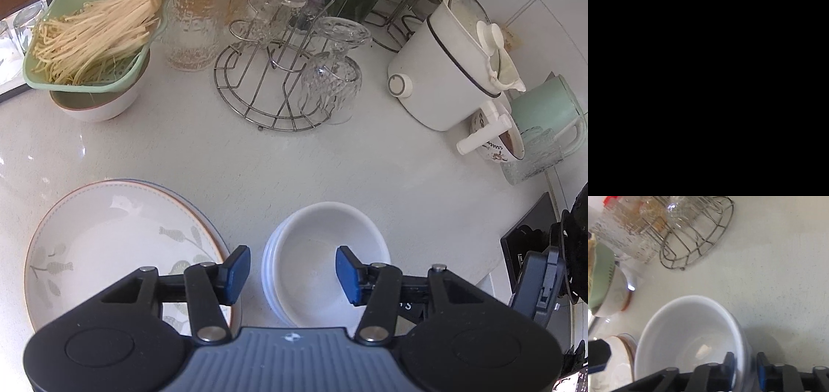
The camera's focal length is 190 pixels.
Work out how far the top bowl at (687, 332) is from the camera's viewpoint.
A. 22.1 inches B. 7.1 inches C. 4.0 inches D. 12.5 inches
B

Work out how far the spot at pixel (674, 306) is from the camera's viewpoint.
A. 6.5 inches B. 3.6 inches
A

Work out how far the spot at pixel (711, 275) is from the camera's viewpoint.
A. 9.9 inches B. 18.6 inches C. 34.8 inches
A

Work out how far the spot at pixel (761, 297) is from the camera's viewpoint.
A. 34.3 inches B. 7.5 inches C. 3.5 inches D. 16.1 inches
B

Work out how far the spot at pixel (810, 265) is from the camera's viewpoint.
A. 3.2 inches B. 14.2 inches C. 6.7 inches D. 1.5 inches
C

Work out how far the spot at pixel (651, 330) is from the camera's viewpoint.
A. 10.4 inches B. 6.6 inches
B

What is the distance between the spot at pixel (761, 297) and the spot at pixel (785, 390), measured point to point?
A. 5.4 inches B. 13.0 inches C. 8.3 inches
A

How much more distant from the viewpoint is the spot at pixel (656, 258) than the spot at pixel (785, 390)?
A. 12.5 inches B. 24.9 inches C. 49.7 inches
A

